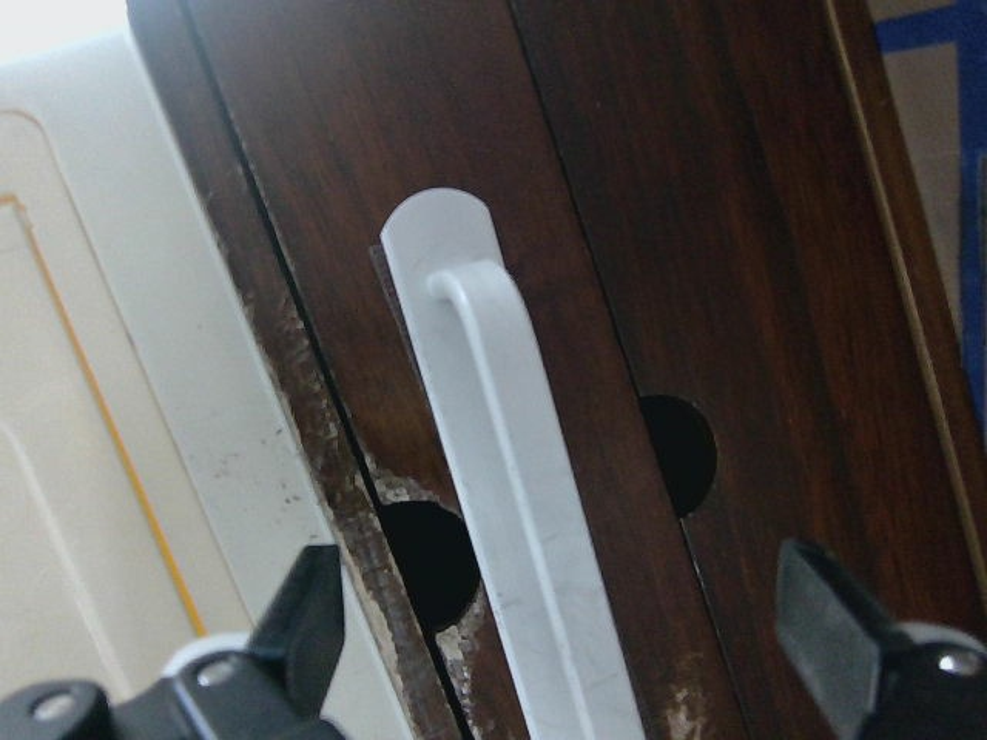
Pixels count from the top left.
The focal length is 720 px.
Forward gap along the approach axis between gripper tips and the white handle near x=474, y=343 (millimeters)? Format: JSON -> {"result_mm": 14}
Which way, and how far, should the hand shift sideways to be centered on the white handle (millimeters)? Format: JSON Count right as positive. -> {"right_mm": -19}
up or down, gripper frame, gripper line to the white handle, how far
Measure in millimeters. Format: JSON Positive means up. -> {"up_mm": 42}
